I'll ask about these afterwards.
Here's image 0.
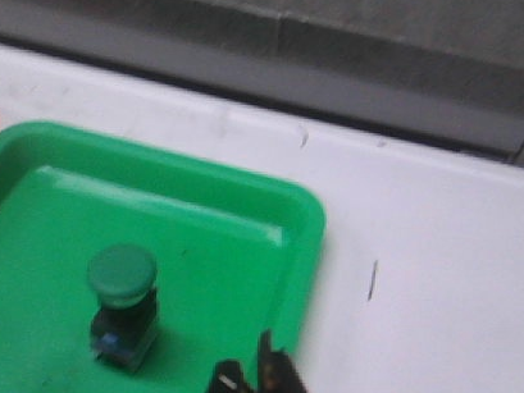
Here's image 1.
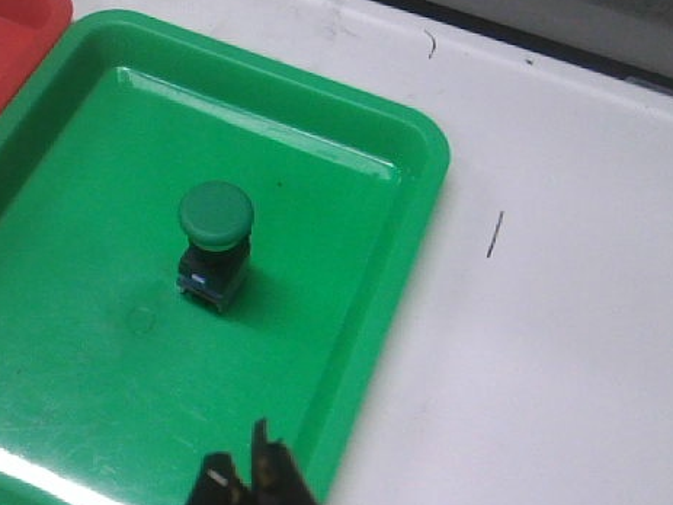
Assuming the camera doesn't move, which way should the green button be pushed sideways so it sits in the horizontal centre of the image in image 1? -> Right
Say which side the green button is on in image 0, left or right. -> Left
